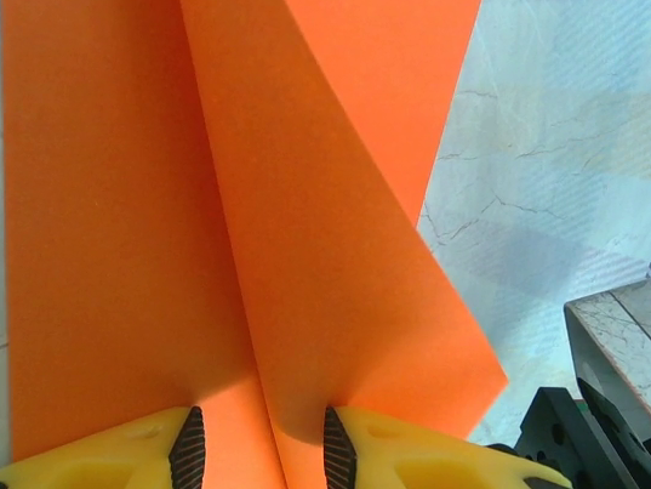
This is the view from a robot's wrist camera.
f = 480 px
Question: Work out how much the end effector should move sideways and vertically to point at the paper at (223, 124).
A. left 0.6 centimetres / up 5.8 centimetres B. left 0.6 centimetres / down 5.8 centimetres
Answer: A.

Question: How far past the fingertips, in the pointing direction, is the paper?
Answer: 0.6 centimetres.

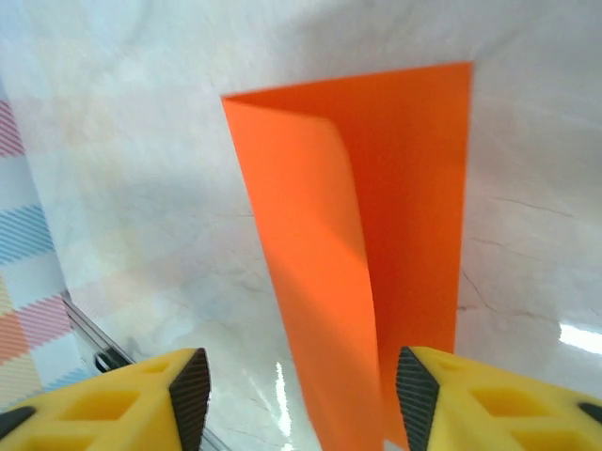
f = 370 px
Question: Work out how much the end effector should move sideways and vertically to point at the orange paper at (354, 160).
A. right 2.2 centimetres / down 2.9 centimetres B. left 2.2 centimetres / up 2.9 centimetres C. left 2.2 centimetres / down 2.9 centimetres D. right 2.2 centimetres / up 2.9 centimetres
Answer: D.

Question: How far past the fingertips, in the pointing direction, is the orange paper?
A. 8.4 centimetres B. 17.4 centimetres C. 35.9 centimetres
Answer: A.

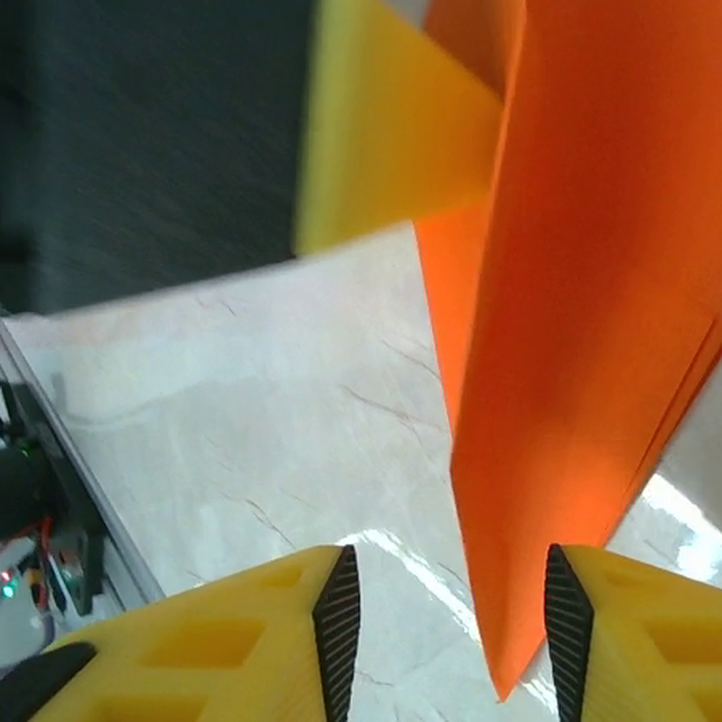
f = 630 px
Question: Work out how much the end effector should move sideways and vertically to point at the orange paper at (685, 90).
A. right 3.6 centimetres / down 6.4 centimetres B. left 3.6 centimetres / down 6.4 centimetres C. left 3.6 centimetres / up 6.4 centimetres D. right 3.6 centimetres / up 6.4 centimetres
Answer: D.

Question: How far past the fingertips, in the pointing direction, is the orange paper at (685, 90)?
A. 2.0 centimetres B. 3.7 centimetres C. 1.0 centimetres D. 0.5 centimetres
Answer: B.

